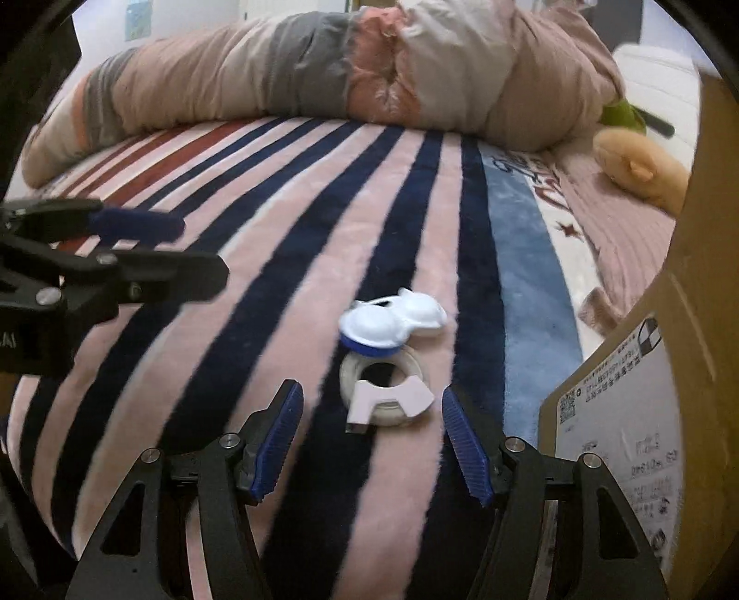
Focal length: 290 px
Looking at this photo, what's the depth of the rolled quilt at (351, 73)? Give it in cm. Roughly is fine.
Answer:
33 centimeters
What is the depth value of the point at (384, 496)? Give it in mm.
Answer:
103 millimeters
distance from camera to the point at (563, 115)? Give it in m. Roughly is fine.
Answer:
0.30 meters
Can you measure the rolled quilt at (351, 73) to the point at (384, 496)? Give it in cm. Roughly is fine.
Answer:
52 centimeters
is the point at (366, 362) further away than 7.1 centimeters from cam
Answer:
yes
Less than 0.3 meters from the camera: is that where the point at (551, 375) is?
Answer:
yes
